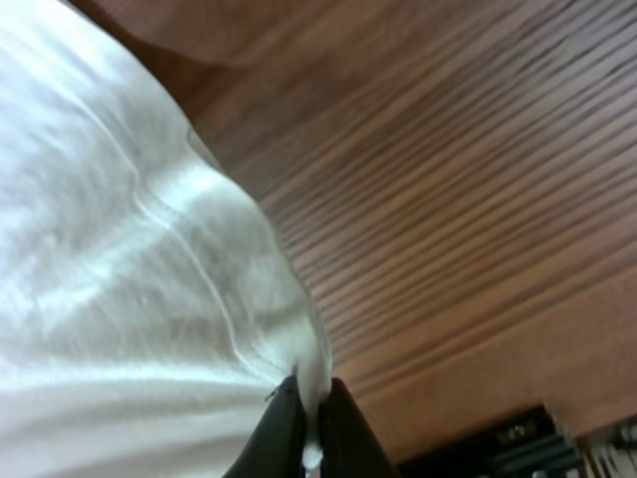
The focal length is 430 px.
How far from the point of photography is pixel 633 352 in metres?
0.245

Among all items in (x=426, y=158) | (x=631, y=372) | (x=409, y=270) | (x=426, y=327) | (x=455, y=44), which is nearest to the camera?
(x=455, y=44)

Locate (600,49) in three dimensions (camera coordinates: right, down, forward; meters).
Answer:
(0.095, -0.063, 0.143)

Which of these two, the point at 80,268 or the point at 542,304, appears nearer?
the point at 80,268

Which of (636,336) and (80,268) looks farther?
(636,336)

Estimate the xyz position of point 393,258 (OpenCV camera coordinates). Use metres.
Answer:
(0.034, 0.009, 0.193)

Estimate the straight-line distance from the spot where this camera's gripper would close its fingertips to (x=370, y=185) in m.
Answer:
0.096

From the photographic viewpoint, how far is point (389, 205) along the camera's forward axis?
0.579 feet

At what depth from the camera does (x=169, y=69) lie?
14.0 centimetres

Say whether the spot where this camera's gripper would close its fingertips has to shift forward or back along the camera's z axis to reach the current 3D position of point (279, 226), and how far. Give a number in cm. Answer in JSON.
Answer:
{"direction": "forward", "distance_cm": 8.5}

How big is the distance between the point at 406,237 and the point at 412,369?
96mm

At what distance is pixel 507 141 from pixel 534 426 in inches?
8.02

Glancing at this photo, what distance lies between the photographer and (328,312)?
0.213m

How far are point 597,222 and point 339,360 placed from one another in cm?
14.2

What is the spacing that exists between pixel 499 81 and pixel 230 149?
98 mm

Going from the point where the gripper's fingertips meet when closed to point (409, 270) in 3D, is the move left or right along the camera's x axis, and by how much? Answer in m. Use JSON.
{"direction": "right", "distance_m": 0.042}

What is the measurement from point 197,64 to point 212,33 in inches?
0.44

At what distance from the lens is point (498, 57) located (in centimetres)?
14.3

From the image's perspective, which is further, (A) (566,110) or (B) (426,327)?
(B) (426,327)

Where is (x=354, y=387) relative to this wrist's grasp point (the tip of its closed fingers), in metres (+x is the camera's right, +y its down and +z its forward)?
(0.021, 0.052, 0.157)

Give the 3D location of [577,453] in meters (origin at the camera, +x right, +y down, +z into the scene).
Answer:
(0.170, 0.141, 0.280)

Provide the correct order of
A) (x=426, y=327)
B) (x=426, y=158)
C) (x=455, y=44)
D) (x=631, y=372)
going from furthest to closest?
1. (x=631, y=372)
2. (x=426, y=327)
3. (x=426, y=158)
4. (x=455, y=44)

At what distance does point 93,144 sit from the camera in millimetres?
148

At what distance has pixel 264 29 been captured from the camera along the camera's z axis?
13.5 cm

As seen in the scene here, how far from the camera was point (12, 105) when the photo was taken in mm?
143

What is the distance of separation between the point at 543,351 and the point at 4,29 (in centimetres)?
27.8

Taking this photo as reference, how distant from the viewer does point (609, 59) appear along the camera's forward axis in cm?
14.4
